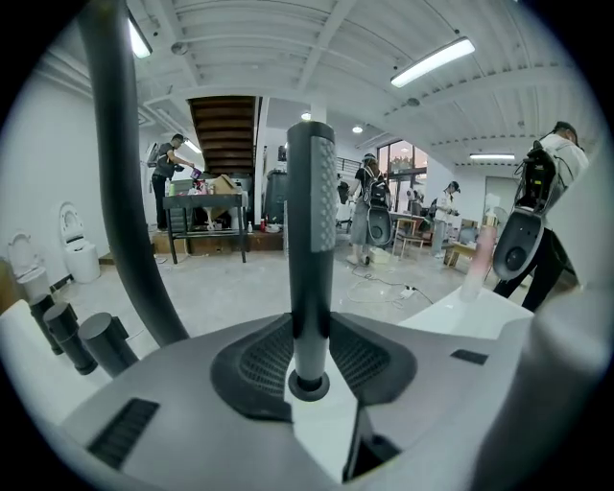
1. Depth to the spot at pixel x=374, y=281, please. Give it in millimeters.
1482 millimeters
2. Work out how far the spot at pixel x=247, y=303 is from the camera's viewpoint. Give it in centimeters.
103.4 centimeters
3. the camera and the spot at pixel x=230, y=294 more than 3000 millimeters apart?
No
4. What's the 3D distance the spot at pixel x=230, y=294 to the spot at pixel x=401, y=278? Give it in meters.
1.848 meters
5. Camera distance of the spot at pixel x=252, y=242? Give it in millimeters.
2139 millimeters
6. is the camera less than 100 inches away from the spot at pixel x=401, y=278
Yes
